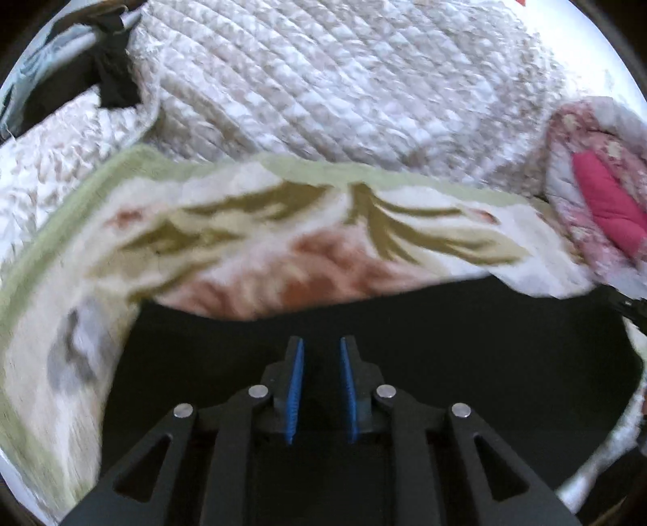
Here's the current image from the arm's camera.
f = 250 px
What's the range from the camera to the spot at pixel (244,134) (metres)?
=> Roughly 0.336 metres
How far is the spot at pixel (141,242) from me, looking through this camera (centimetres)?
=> Roughly 18.1 centimetres
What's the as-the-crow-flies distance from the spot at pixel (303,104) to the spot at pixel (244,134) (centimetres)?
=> Roughly 10.6 centimetres
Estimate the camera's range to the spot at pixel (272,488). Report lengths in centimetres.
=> Roughly 9.1 centimetres
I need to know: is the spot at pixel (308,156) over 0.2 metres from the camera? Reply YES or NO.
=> YES
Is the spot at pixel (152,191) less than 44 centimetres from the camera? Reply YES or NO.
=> YES
